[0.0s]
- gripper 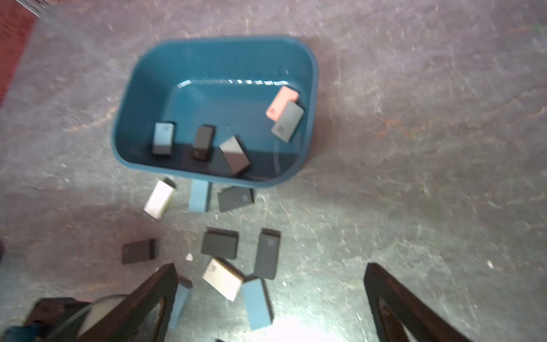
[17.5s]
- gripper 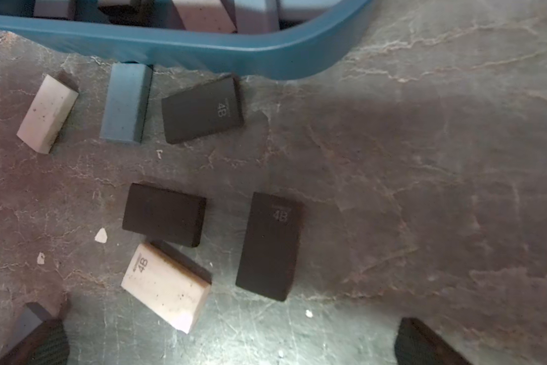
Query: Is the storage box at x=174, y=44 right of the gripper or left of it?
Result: left
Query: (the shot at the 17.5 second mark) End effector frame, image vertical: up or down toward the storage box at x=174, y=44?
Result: up
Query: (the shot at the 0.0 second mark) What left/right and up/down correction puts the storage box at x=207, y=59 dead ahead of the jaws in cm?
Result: left: 8.9 centimeters and up: 9.5 centimeters
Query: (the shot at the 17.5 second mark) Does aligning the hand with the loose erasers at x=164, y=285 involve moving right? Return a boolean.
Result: false
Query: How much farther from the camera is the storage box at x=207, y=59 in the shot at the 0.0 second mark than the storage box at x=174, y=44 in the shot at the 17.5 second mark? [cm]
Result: 13.8 centimeters
